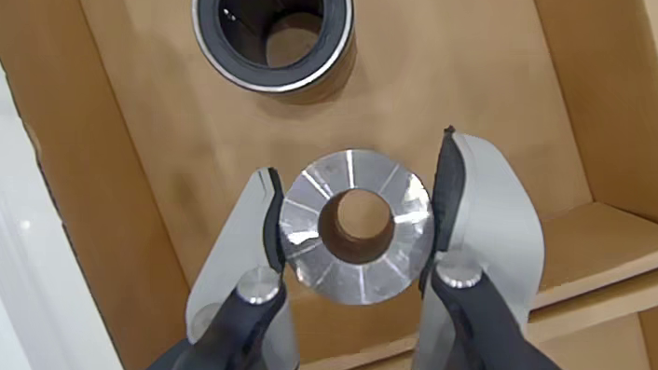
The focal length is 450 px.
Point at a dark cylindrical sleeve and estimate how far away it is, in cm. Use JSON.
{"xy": [273, 8], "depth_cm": 18.5}
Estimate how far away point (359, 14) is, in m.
0.204
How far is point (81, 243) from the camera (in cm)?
15.6
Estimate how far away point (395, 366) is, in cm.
15.2
